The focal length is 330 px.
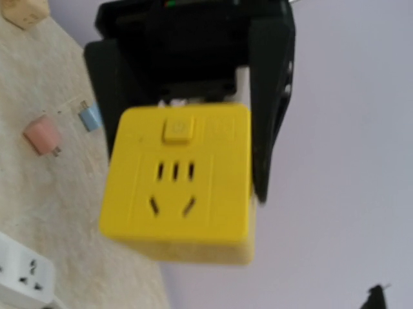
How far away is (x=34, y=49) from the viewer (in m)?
0.518

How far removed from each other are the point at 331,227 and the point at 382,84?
0.337m

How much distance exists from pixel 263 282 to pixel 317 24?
0.626 metres

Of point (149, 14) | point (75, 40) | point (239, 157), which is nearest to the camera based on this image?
point (239, 157)

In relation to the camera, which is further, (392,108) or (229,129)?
(392,108)

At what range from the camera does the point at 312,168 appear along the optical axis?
0.652m

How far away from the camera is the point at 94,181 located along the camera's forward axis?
0.548 metres

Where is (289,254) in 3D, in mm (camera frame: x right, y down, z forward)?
(163, 192, 605)

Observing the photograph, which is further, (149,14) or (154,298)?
(154,298)

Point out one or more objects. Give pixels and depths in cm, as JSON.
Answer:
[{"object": "pink plug", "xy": [42, 137], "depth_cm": 41.5}]

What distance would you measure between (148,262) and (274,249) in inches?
9.57

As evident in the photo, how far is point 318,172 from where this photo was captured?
2.115 ft

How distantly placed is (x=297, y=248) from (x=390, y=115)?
1.123 ft

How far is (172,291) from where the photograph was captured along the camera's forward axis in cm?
64.6

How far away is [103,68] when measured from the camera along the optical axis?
148mm

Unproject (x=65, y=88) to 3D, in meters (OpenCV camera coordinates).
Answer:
(-0.255, -0.123, 0.579)

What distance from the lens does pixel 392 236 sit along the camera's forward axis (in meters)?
0.554

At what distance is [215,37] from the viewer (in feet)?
0.487
